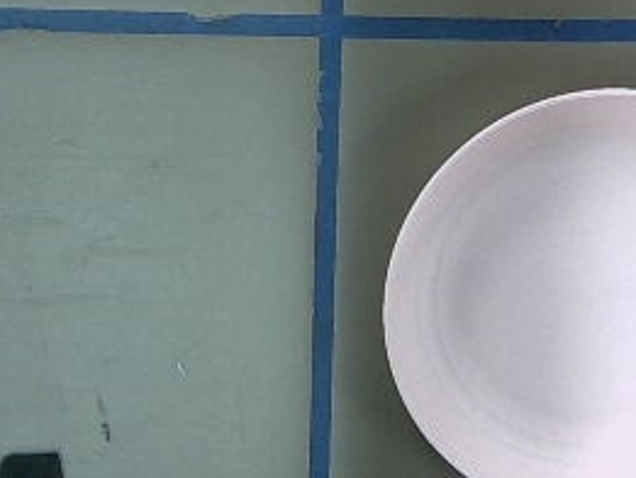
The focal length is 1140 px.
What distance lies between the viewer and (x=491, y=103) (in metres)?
0.509

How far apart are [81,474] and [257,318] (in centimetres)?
11.4

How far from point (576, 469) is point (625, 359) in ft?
0.184

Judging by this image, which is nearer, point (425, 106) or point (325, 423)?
point (425, 106)

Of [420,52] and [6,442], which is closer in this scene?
[420,52]

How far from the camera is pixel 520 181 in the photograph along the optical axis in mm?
509

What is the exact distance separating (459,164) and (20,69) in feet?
0.649

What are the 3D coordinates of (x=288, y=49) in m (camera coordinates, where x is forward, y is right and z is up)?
(0.503, -0.013, 0.084)

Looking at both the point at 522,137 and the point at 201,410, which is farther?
the point at 201,410

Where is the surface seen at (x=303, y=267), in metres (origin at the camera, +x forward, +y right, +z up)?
(0.525, -0.007, -0.013)

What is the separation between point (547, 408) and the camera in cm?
53.5

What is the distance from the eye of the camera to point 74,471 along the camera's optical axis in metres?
0.547

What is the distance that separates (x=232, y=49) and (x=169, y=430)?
182 millimetres

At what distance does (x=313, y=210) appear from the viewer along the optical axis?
519mm

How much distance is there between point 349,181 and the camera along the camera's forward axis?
20.34 inches

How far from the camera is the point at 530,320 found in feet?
1.725

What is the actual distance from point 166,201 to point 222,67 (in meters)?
0.066

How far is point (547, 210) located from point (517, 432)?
4.13 inches

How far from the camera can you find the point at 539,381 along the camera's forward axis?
532 mm

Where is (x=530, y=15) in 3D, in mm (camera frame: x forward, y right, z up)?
(500, 94, 99)

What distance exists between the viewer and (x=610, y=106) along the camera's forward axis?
488 millimetres
